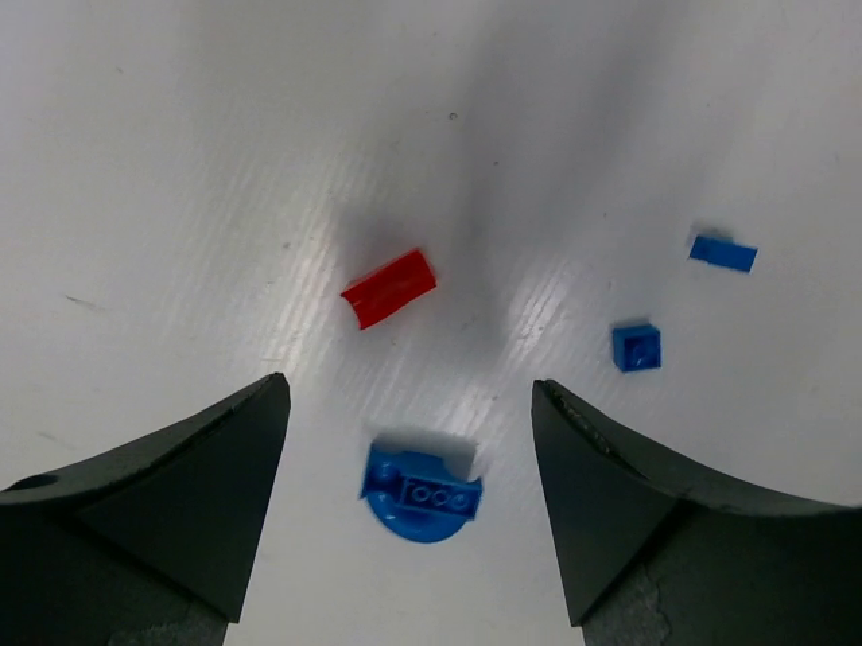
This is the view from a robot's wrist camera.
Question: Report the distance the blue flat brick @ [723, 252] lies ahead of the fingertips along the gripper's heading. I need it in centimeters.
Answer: 6.0 cm forward.

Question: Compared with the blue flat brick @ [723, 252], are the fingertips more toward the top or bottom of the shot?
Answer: The fingertips are nearer the bottom of the shot than the blue flat brick @ [723, 252].

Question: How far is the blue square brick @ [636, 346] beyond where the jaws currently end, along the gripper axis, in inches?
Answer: The blue square brick @ [636, 346] is 1.7 in ahead.

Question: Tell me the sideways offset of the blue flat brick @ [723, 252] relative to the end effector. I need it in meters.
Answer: Around 0.111 m to the right.

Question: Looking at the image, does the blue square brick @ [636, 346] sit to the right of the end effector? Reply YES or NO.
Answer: YES

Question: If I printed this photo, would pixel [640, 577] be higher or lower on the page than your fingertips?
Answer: Pixel [640, 577] is lower in the photo.

